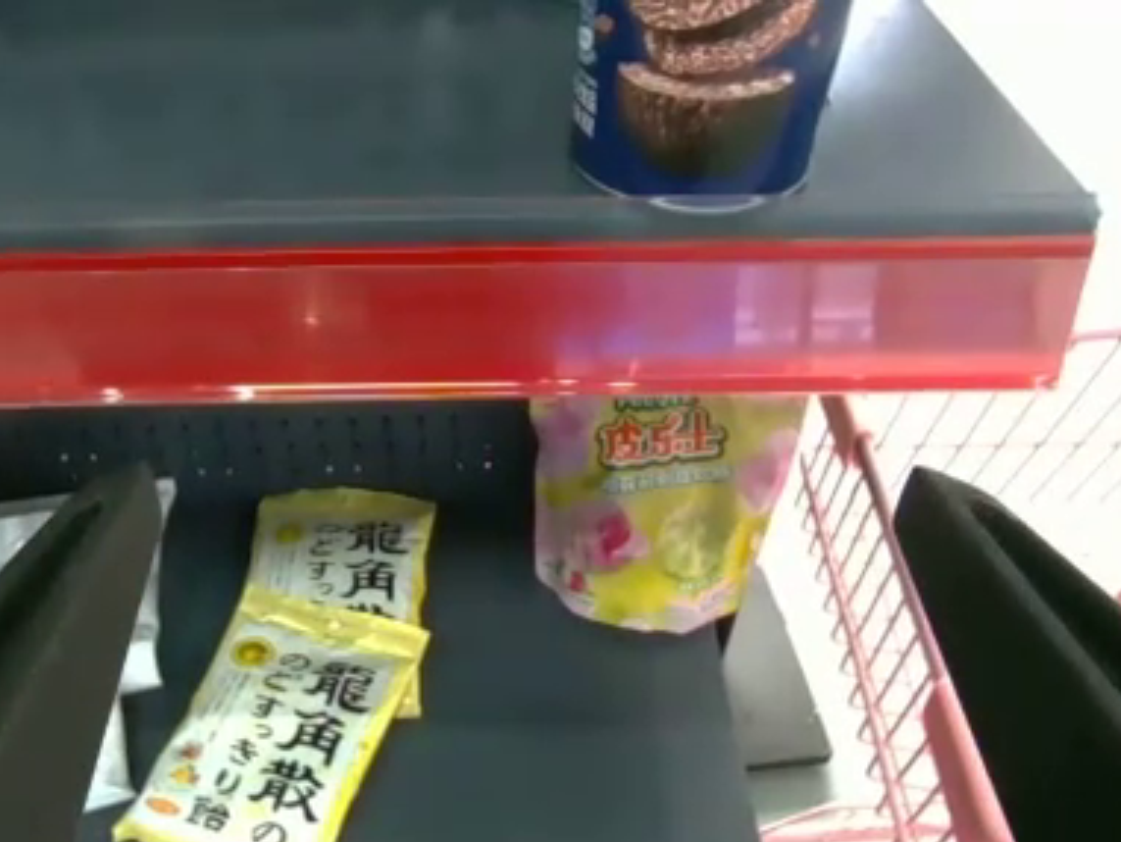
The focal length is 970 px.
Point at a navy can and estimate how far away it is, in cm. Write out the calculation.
Position in the image: (704, 72)
Endpoints: (575, 100), (825, 100)
Size in pixels = 825 − 575 = 250 px
Actual size ≈ 6.0 cm
Distance from the camera = focal length × actual size ÷ size in pixels = 970 × 6.0 ÷ 250 = 23.3 cm
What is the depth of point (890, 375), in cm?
26.3
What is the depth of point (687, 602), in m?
0.68
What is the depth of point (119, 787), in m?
0.60
